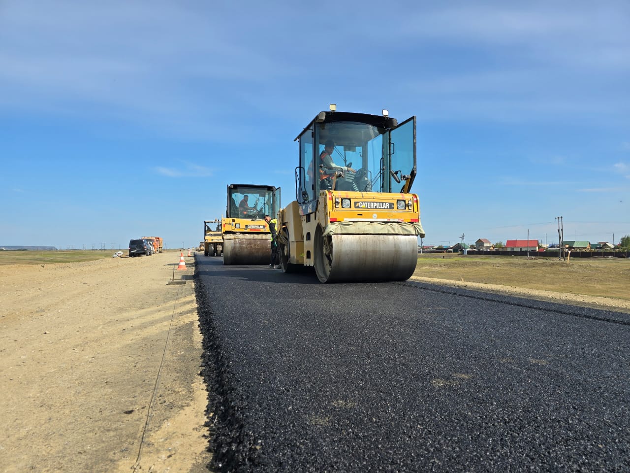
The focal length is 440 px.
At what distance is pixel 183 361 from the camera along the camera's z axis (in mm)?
3244

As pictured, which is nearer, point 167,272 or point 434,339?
point 434,339

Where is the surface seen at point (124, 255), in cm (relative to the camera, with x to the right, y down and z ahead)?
(-2065, 206, 4828)

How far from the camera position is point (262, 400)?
84.2 inches

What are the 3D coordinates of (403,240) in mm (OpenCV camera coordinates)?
(1367, 57, 6848)

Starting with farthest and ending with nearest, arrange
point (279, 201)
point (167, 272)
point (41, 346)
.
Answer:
point (279, 201) > point (167, 272) > point (41, 346)

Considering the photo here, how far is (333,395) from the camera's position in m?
2.17

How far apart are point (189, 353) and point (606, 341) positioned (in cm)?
312

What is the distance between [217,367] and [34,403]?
102cm

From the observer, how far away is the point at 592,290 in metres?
13.7

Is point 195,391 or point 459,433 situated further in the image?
point 195,391

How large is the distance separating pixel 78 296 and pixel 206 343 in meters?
5.11

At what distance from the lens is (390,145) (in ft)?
25.3

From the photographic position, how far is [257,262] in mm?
14781

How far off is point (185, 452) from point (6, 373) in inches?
81.8

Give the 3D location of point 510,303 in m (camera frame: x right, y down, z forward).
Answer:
(2.23, 0.76, 5.09)

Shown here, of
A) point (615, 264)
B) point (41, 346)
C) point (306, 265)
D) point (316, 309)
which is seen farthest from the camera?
point (615, 264)

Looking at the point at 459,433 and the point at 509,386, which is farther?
the point at 509,386

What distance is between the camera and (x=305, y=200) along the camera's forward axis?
8.21m

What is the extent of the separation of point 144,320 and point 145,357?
171 cm

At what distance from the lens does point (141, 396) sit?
100 inches

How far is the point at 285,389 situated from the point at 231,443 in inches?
20.3

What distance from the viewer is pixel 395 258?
6824mm
